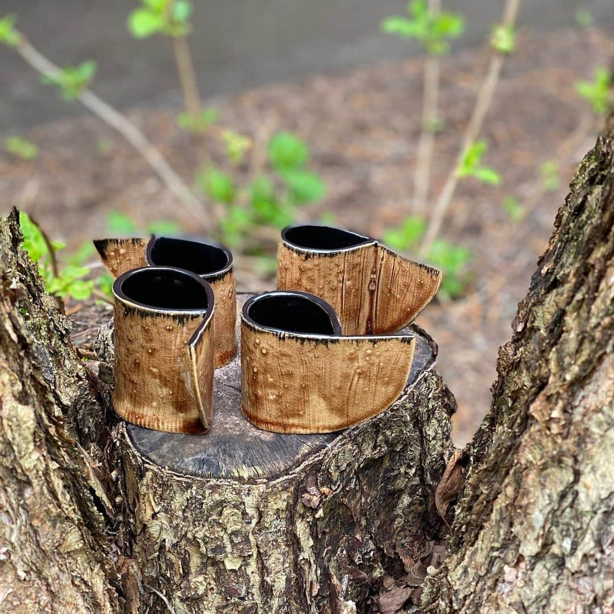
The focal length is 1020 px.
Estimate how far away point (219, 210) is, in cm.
162.3
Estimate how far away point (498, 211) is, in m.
1.631
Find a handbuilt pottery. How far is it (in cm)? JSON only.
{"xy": [314, 366], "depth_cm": 64.8}
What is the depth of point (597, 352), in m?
0.548
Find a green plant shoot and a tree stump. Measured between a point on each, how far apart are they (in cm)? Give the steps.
Green plant shoot: pixel (45, 264), depth ≈ 85.2 cm
Tree stump: pixel (284, 501), depth ≈ 64.6 cm
Gap across the image ≈ 25.8 cm
Depth gap = 85.2 - 64.6 = 20.6 cm
Straight-line distance = sqrt(gap across the image^2 + depth gap^2) = sqrt(25.8^2 + 20.6^2) = 33.0 cm
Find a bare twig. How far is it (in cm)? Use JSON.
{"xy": [124, 130], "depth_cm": 142.1}
